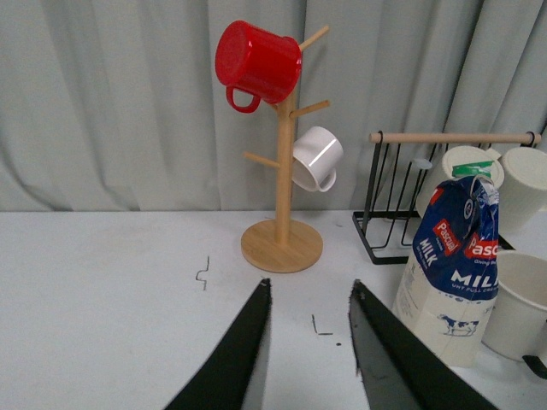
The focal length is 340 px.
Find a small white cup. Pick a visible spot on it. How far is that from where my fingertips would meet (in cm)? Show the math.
Where the fingertips would meet: pixel (303, 282), depth: about 10.2 cm
Small white cup: pixel (318, 151), depth: about 46.4 cm
Ahead = object depth - fingertip depth = 46.4 - 10.2 = 36.2 cm
Right of the fingertips: about 5.2 cm
Down from the fingertips: about -10.1 cm
Straight-line distance = sqrt(ahead^2 + right^2 + down^2) = sqrt(36.2^2 + 5.2^2 + (-10.1)^2) = 37.9 cm
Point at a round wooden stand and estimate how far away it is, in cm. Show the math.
Pixel: (262, 252)
Opposite edges: (241, 246), (322, 246)
Size in the image = 322 - 241 = 81 px
True size: about 12.3 cm
Depth = focal length * true size / size in the image = 340 * 12.3 / 81 = 51.6 cm
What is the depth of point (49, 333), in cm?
39.2
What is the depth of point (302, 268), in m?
0.479
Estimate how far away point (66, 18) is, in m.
0.435
